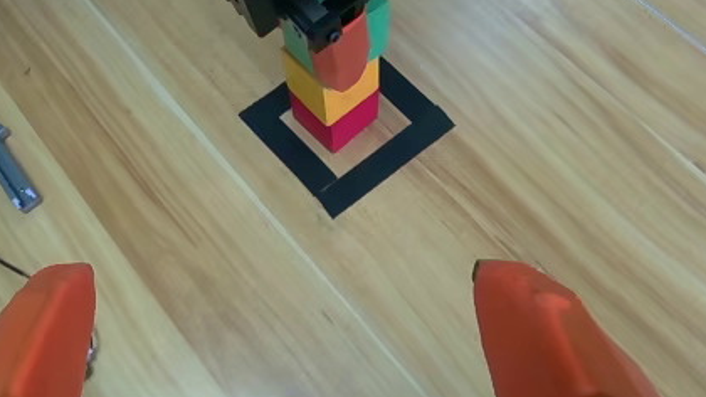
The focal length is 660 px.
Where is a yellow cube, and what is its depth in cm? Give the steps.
Position in the image: (328, 103)
Opposite edges: (287, 85), (371, 94)
Size in the image = √((371 - 287)² + (94 - 85)²) = 84 px
Actual size ≈ 5.0 cm
Distance from the camera = focal length × actual size / size in the image = 660 × 5.0 / 84 = 39.3 cm
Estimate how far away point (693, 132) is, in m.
0.404
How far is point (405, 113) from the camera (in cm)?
43.6
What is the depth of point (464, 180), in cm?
41.5
